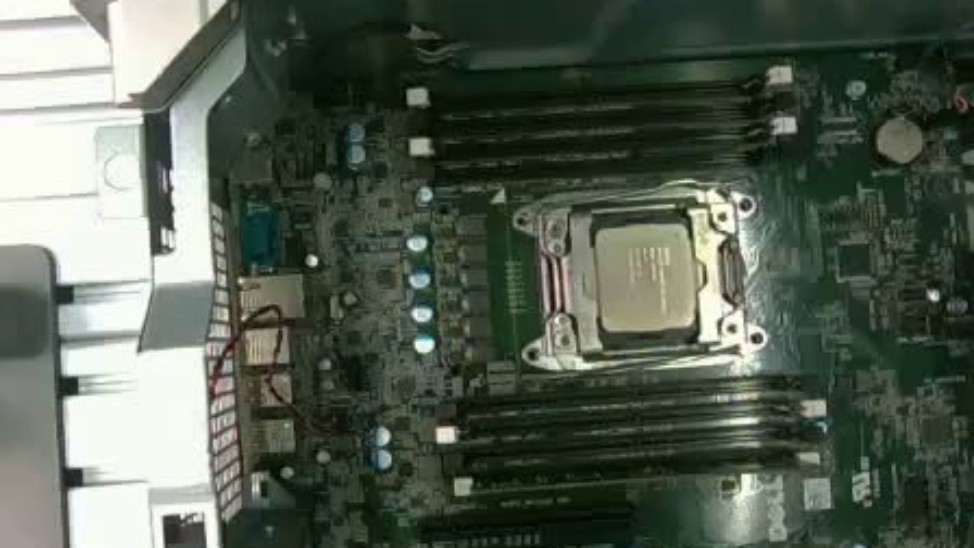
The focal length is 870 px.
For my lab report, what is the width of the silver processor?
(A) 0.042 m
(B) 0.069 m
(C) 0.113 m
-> (A) 0.042 m
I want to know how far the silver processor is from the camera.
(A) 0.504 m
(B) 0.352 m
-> (B) 0.352 m
